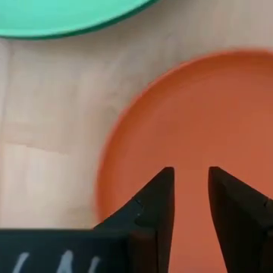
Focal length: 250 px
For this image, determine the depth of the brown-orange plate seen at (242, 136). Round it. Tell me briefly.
The camera is 19 centimetres from the brown-orange plate seen at (242, 136).
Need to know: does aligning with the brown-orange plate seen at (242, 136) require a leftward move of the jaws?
No.
